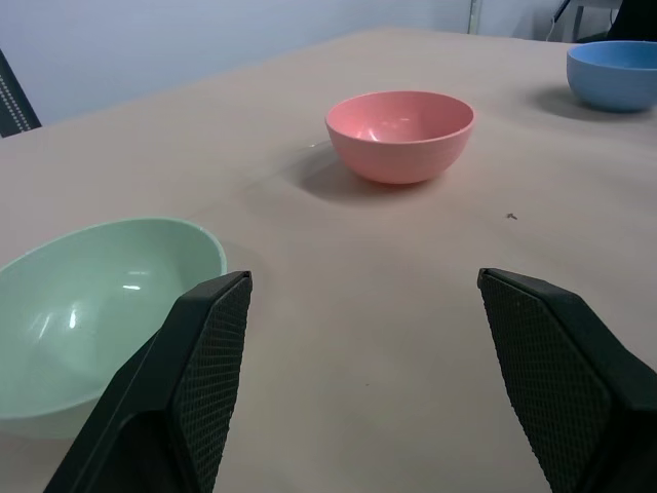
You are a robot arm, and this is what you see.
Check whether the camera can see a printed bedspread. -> no
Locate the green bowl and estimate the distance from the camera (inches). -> (99, 308), 9.8 in
